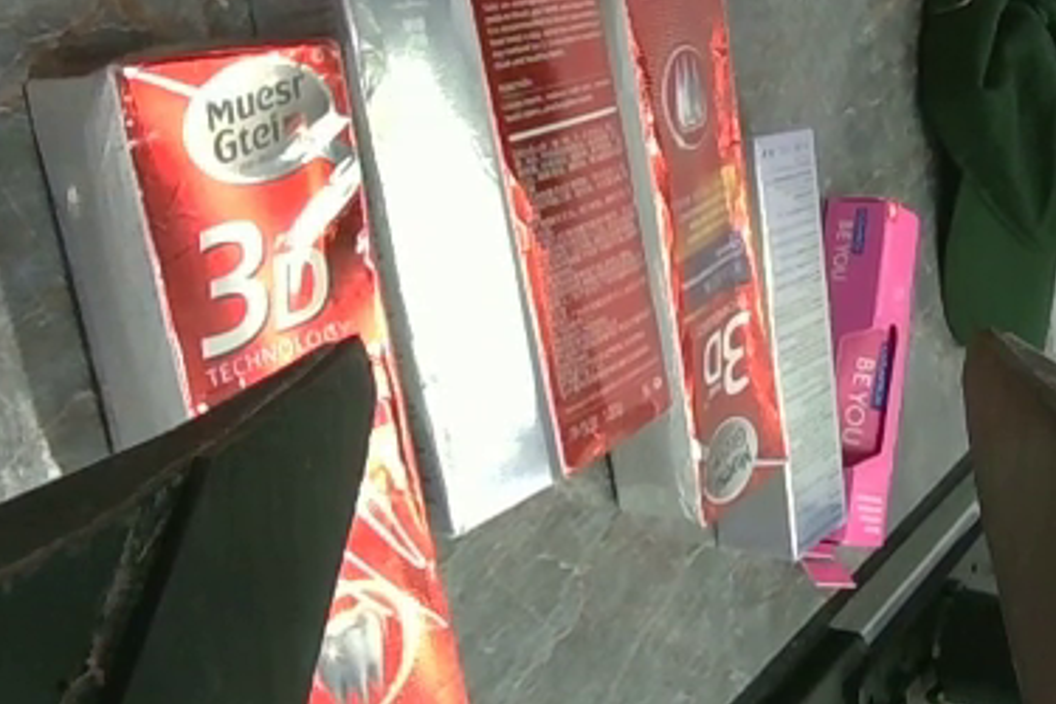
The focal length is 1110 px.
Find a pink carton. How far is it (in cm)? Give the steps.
Position in the image: (871, 235)
Edges: (872, 198), (872, 547)
Apparent size = 547 - 198 = 349 px
Physical size ≈ 16.0 cm
Distance = focal length * physical size / apparent size = 1110 * 16.0 / 349 = 50.9 cm
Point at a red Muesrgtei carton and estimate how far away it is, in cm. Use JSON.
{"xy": [201, 170], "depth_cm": 23.5}
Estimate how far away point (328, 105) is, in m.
0.260
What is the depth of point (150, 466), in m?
0.098
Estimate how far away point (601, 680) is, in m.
0.397
